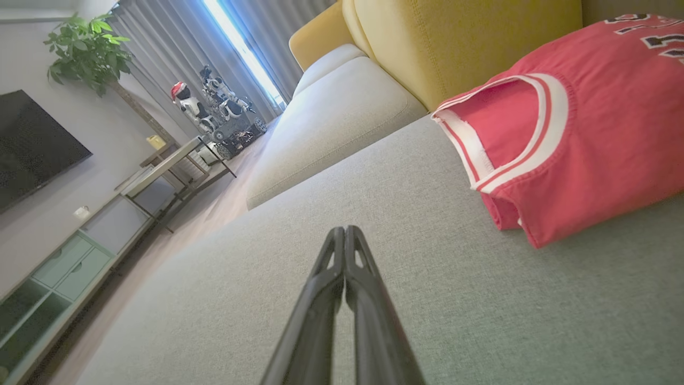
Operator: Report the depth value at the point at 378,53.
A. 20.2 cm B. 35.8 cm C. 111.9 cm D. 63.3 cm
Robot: C
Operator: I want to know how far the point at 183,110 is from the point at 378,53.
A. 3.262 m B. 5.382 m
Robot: A
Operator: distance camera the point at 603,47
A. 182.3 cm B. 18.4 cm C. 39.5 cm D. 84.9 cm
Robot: B
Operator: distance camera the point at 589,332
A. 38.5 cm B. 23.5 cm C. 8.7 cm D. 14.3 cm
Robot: D
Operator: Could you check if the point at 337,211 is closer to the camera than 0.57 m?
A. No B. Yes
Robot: B
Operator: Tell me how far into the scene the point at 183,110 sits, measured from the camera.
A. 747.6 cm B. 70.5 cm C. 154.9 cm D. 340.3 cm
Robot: D
